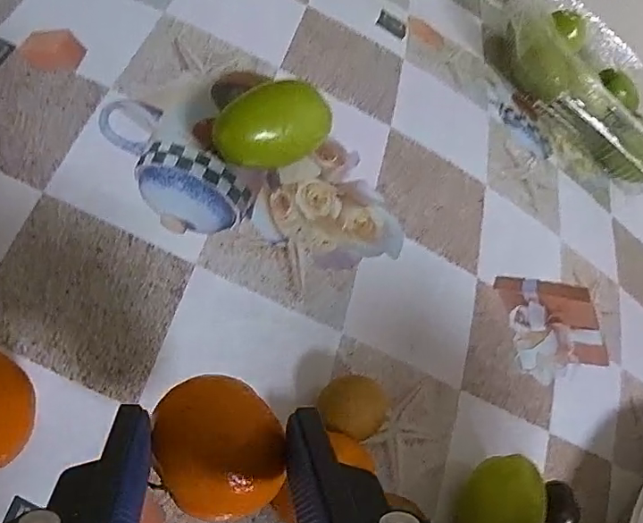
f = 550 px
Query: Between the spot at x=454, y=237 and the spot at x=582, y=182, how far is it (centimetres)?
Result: 16.2
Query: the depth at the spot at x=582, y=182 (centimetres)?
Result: 37.1
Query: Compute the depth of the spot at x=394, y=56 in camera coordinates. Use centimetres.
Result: 32.1
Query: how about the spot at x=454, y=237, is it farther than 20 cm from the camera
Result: Yep.
